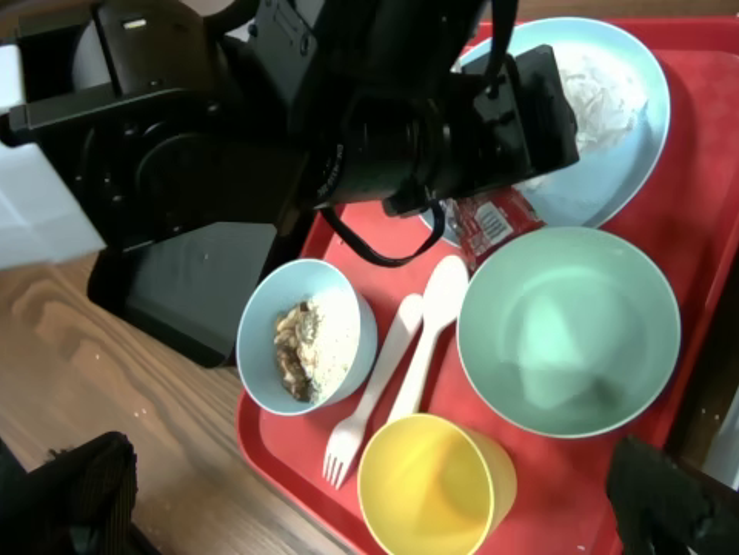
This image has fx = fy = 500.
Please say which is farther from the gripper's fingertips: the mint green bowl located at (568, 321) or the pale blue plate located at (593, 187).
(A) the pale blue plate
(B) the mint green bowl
A
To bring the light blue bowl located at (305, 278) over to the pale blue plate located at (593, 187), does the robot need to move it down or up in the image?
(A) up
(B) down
A
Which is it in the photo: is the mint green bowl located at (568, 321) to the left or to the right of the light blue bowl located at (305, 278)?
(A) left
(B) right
B
